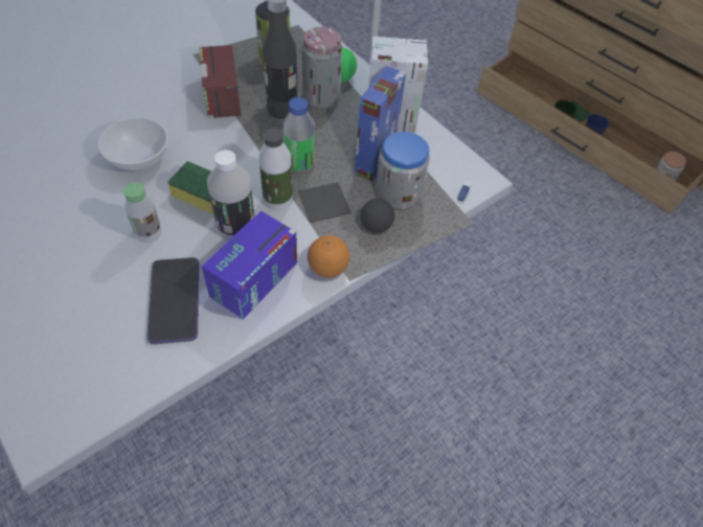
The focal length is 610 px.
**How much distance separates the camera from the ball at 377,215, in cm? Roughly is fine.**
97 centimeters.

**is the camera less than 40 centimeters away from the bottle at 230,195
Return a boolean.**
False

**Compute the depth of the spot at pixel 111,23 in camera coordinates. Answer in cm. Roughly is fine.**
132 centimeters.

